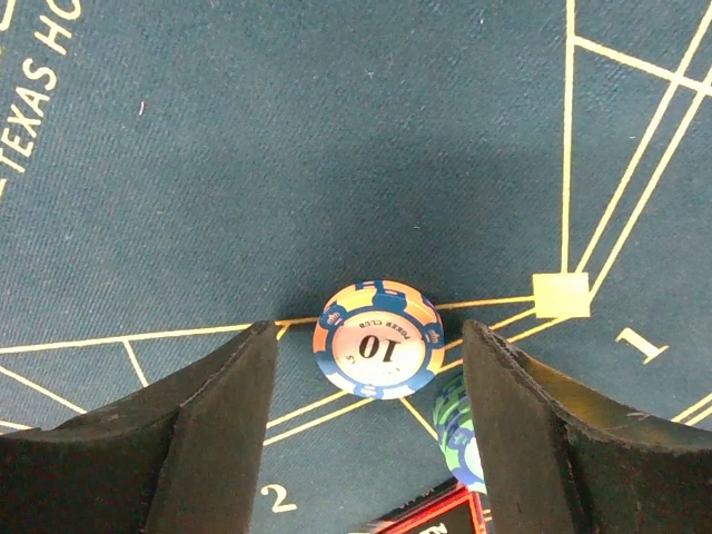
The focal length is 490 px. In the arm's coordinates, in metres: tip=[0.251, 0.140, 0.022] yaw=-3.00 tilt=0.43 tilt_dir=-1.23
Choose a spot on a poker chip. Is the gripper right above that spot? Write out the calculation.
Poker chip: at (378, 328)
Spot straight below the gripper: (366, 359)
Gap right in the picture ≈ 0.004 m
Gap up in the picture ≈ 0.012 m
Picture right, in the arm's axes = (cos(yaw), sin(yaw)) = (cos(-3.00), sin(-3.00)) = (-0.990, -0.141)
Picture up, in the arm's axes = (-sin(yaw), cos(yaw)) = (0.141, -0.990)
Move = gap right × picture right + gap up × picture up = 0.004 × (-0.990, -0.141) + 0.012 × (0.141, -0.990) = (-0.002, -0.012) m
Target = tip + move = (0.251, 0.140) + (-0.002, -0.012) = (0.249, 0.128) m
Length of the move = √((-0.002)² + (-0.012)²) = 0.012 m
Lined up (within 0.02 m)? 0.012 < 0.02, so yes
